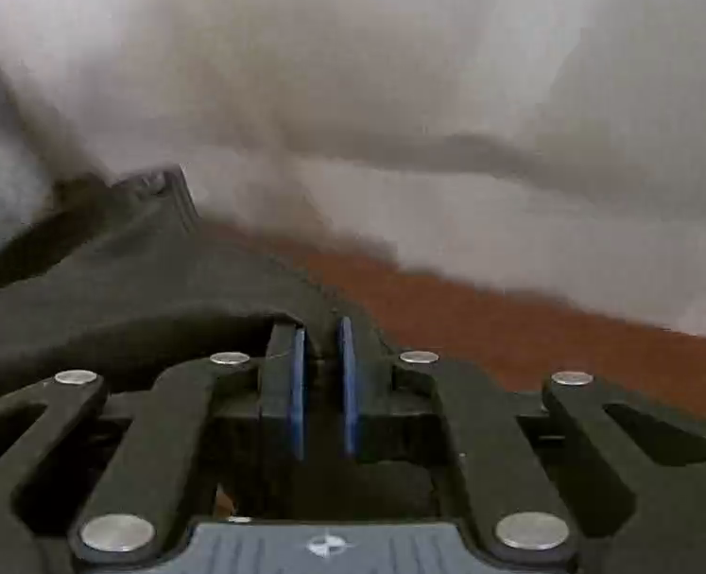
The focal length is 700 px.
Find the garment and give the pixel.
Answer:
[82, 301]

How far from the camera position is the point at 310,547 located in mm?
61

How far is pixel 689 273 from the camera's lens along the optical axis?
0.43 metres

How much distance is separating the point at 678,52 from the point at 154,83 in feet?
1.62

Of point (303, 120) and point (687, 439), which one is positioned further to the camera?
point (303, 120)

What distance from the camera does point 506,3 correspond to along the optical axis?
37.3 centimetres

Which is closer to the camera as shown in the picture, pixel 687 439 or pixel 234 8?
pixel 687 439

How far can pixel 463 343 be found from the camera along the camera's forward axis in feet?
1.81

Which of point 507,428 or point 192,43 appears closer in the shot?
point 507,428

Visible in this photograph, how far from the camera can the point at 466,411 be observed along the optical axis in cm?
8.5

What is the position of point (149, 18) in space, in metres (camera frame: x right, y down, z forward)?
(-0.184, -0.238, 0.580)

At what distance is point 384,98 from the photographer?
19.42 inches

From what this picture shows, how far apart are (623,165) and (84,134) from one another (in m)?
0.66

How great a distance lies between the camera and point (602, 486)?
0.236ft

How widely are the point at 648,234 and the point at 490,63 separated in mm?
153

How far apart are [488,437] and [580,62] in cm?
34.5

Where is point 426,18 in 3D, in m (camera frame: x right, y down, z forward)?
(0.048, -0.168, 0.418)

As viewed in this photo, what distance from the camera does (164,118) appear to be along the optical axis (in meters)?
0.68
